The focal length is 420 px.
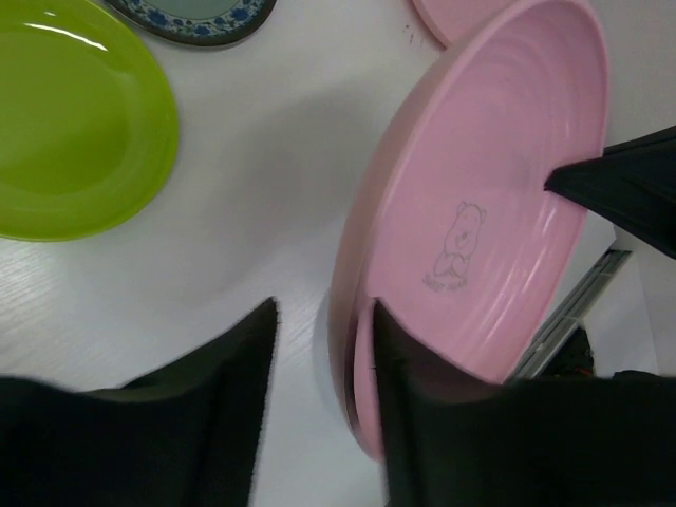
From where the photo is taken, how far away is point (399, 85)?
0.41 metres

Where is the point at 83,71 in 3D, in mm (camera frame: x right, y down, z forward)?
(-161, -118, 260)

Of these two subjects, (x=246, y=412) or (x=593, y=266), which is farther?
(x=593, y=266)

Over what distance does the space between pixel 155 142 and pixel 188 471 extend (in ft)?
0.87

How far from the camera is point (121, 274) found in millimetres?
280

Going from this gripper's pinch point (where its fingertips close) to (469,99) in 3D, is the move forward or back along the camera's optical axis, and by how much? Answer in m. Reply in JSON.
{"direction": "forward", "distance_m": 0.021}

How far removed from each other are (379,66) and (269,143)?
14.1cm

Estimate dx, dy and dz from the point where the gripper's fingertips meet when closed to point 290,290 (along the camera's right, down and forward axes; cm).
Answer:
(-3.4, 1.2, 20.2)

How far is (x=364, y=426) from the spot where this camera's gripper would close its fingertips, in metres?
0.05

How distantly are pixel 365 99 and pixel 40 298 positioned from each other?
0.30 metres

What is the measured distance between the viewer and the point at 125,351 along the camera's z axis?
28.4 cm

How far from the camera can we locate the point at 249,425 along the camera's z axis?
0.10 metres

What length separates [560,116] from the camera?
0.21 metres

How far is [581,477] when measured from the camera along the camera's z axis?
2.9 cm

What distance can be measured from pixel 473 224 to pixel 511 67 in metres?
0.07

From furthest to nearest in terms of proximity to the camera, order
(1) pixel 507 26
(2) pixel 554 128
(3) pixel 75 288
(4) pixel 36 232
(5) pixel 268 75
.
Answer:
(5) pixel 268 75 → (3) pixel 75 288 → (4) pixel 36 232 → (2) pixel 554 128 → (1) pixel 507 26

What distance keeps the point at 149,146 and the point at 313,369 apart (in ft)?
0.73

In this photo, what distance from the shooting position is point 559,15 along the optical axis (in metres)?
0.16

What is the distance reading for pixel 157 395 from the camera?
64 mm

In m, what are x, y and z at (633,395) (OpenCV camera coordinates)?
(0.024, 0.011, 0.033)

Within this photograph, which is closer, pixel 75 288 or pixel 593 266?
pixel 75 288

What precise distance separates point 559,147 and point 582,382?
228 millimetres

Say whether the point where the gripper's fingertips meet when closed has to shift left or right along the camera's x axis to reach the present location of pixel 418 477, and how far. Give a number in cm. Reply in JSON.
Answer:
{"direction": "right", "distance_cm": 1.9}

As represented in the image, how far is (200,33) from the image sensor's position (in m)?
0.29

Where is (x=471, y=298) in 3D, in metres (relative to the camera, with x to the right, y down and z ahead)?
(0.075, 0.023, 0.233)

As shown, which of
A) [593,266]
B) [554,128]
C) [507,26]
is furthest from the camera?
[593,266]

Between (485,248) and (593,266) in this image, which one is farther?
(593,266)
